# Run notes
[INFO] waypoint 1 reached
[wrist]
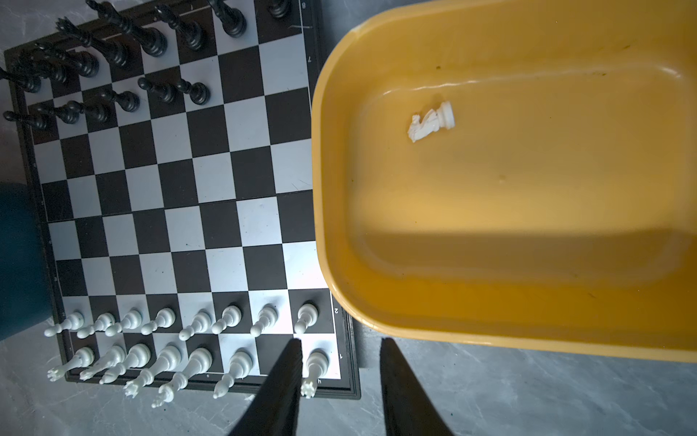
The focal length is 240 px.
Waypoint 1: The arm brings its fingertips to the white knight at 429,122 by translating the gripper 3 inches to the right, 2 inches up and 5 inches forward.
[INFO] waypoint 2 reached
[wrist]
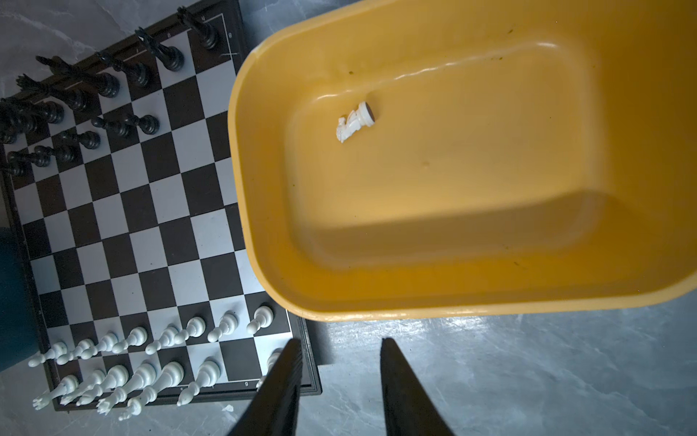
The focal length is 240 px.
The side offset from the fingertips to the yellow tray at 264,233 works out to 2 inches to the left.
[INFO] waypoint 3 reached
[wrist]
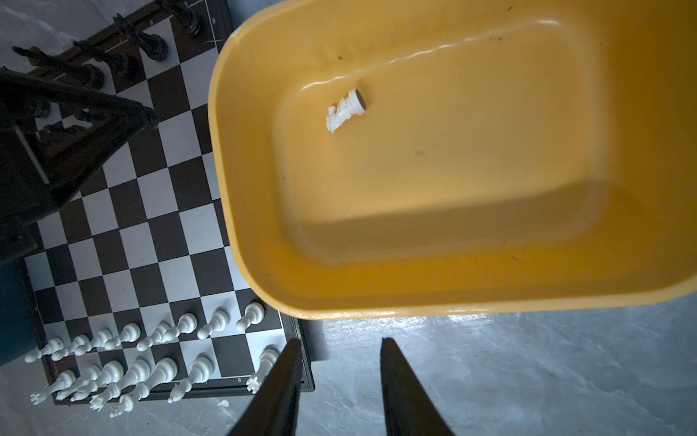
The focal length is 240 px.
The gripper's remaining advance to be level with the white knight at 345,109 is 5 inches.
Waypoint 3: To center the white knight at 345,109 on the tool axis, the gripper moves 0 inches to the right and 3 inches up.
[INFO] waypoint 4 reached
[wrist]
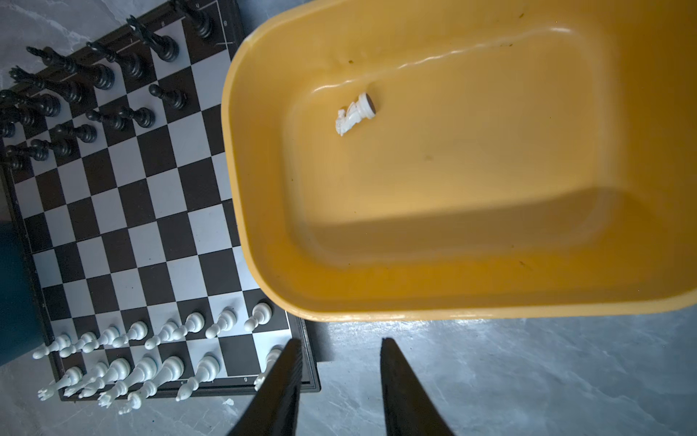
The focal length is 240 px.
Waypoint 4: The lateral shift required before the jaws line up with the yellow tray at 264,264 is 2 inches to the left.
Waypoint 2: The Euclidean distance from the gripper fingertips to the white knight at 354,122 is 6 inches.
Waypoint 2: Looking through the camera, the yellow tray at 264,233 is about 7 inches away.
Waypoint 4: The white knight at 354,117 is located 6 inches from the end effector's fingertips.
